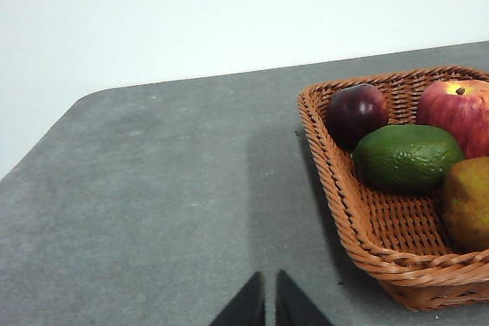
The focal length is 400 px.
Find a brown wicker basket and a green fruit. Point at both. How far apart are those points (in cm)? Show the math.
Brown wicker basket: pixel (398, 256), depth ~ 21.6 cm
Green fruit: pixel (407, 156), depth ~ 31.0 cm
Offset in the image plane ~ 7.1 cm
Depth offset = 31.0 - 21.6 = 9.4 cm
Total distance = sqrt(offset in the image plane**2 + depth offset**2) = sqrt(7.1**2 + 9.4**2) = 11.8 cm
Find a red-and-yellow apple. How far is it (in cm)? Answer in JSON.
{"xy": [459, 113], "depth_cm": 32.8}
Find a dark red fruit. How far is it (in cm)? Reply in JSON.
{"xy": [357, 112], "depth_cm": 37.7}
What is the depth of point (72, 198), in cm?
40.6
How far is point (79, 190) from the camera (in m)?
0.417
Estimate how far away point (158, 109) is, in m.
0.598
